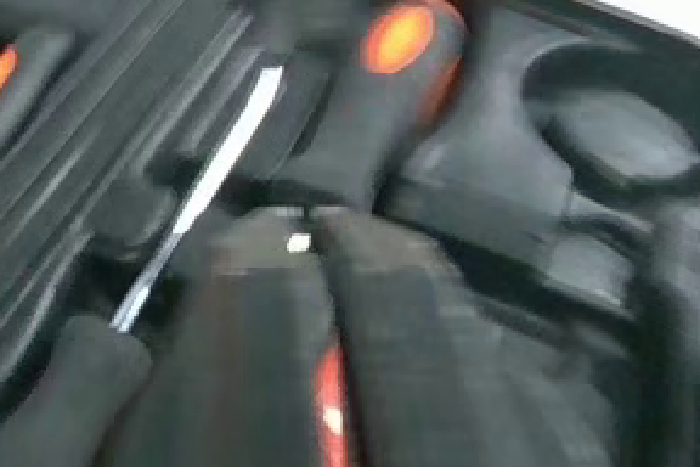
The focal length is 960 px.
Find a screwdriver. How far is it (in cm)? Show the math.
Location: (394, 79)
Endpoints: (336, 83), (412, 131)
Size in pixels = √((412 - 336)² + (131 - 83)²) = 90 px
Actual size ≈ 2.1 cm
Depth = focal length × actual size / size in pixels = 960 × 2.1 / 90 = 22.4 cm
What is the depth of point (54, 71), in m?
0.206
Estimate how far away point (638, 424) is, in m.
0.180
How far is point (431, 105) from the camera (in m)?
0.226
